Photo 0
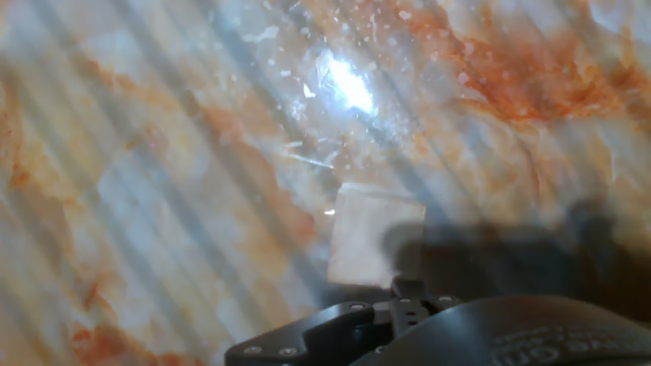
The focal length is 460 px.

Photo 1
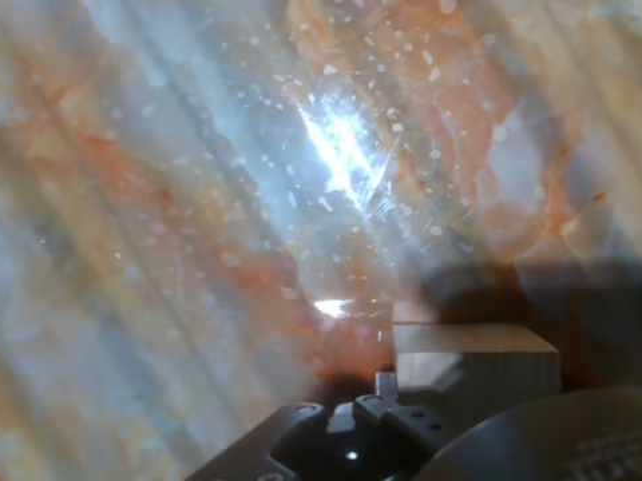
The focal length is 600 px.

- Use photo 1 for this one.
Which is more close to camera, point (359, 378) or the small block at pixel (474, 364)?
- the small block at pixel (474, 364)
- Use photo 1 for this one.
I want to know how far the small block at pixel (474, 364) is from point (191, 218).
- 127 millimetres
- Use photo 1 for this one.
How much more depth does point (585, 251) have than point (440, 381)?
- 63 millimetres
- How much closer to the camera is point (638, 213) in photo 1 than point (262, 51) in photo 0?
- 71 millimetres
